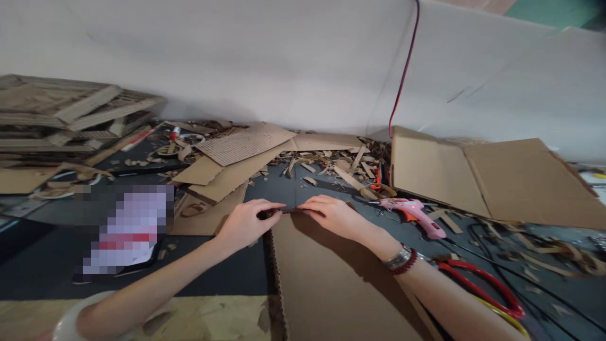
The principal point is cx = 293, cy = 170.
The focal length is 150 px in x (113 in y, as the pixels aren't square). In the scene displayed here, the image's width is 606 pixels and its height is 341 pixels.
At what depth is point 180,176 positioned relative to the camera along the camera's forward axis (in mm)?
310

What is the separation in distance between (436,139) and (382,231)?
55.0cm

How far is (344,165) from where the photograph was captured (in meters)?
0.433

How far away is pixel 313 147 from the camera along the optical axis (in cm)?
47.8

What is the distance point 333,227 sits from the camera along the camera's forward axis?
24.0 centimetres

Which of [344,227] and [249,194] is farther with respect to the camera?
[249,194]

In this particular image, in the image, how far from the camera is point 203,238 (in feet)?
0.822

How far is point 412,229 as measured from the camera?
31.4cm

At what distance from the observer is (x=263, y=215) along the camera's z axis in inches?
11.30

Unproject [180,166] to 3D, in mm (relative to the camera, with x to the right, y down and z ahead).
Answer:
(-269, -12, 357)

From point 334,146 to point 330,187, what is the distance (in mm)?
214

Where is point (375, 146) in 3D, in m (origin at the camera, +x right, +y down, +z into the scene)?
(0.300, -0.112, 0.543)

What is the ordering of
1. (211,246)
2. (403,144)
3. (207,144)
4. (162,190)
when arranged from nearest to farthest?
(211,246) → (162,190) → (207,144) → (403,144)

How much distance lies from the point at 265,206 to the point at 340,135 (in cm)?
46.7

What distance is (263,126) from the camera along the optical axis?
501mm

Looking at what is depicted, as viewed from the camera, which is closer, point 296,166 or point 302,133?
point 296,166

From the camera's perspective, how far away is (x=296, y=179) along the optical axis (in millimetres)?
382

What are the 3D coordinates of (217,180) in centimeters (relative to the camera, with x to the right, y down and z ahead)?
(-16.1, 3.0, 31.7)

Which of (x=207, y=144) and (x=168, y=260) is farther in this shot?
(x=207, y=144)

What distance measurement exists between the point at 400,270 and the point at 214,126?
629 mm

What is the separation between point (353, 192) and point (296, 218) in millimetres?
176

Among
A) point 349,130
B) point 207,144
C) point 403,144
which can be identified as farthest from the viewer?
point 349,130

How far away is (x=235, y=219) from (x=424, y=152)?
571 mm
